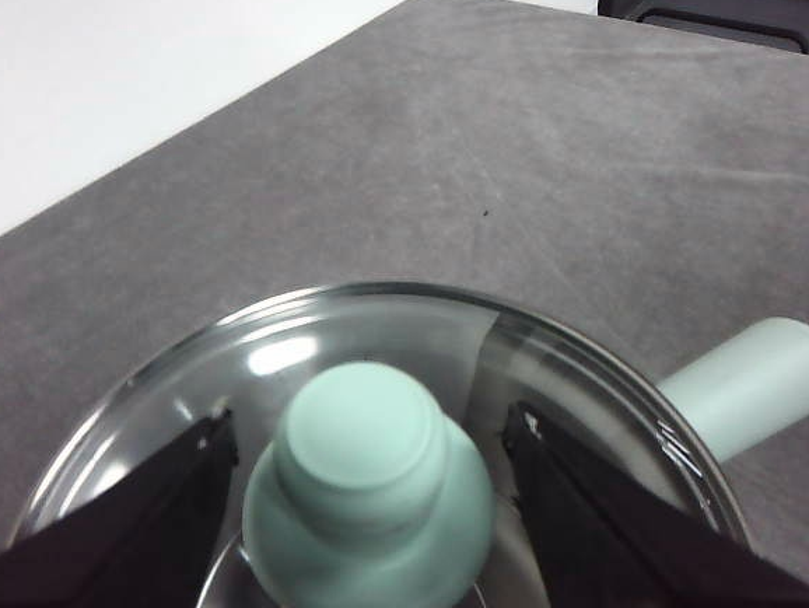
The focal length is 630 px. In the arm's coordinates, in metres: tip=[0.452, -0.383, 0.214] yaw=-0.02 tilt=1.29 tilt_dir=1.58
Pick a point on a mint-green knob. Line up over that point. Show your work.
Mint-green knob: pixel (368, 489)
Going straight down, the gripper lands at: (378, 425)
Gap right in the picture ≈ -0.001 m
Gap up in the picture ≈ -0.020 m
Picture right, in the arm's axes = (cos(yaw), sin(yaw)) = (cos(-0.02), sin(-0.02)) = (1.000, -0.020)
Picture up, in the arm's axes = (-sin(yaw), cos(yaw)) = (0.020, 1.000)
Move = gap right × picture right + gap up × picture up = -0.001 × (1.000, -0.020) + (-0.020) × (0.020, 1.000) = (-0.001, -0.020) m
Goal = tip + move = (0.452, -0.383) + (-0.001, -0.020) = (0.451, -0.403) m
Length of the move = √((-0.001)² + (-0.020)²) = 0.02002 m
Lined up already (within 0.02 m)? 0.02002 ≥ 0.02, so no
